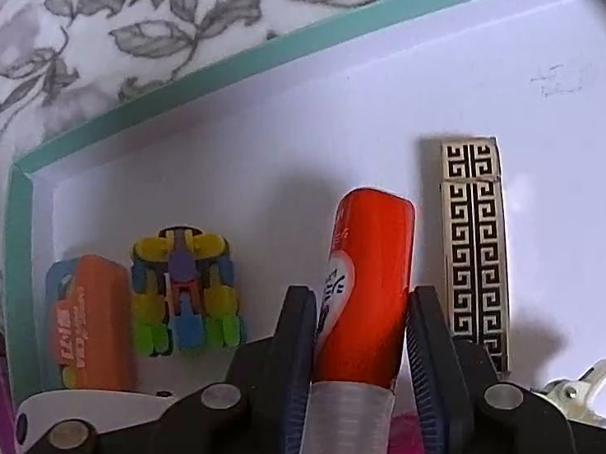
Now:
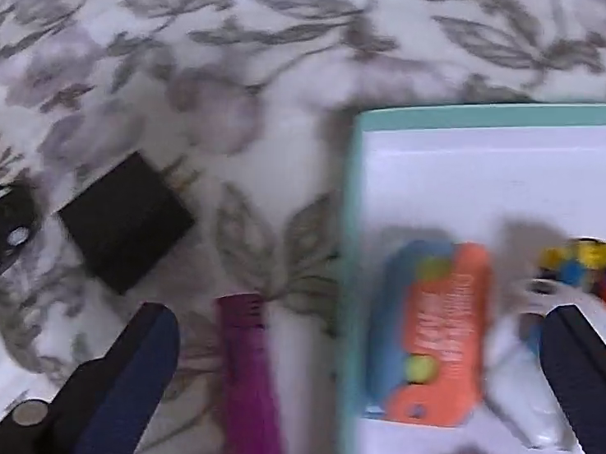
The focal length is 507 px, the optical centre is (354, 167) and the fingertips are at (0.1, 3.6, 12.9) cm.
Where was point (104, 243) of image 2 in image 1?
out of view
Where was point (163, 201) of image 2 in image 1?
out of view
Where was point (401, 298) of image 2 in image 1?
[50, 316]
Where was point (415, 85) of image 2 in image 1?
[84, 110]
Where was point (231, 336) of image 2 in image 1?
out of view
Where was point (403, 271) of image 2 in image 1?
[51, 293]
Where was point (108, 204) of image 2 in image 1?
out of view
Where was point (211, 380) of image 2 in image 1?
out of view
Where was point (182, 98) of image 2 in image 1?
out of view
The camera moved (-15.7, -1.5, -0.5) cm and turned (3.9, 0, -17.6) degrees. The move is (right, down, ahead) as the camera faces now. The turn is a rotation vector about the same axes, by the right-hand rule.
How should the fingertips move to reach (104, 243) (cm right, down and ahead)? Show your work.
Same point in image 1: out of view, so can't triangulate
Estimated depth ≈ 18.7 cm
Right of the camera ≈ -10.1 cm
Down from the camera ≈ 3.1 cm
Offset = (right, down, depth) - fingertips = (-10.1, 3.1, 18.7) - (0.1, 3.6, 12.9) = (-10.2, -0.5, 5.8) cm
Between the fingers? no
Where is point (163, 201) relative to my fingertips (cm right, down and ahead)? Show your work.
Same point in image 1: out of view, so can't triangulate
Estimated depth ≈ 19.8 cm
Right of the camera ≈ -7.9 cm
Down from the camera ≈ 1.4 cm
Offset = (right, down, depth) - fingertips = (-7.9, 1.4, 19.8) - (0.1, 3.6, 12.9) = (-8.0, -2.2, 6.9) cm
Between the fingers? no
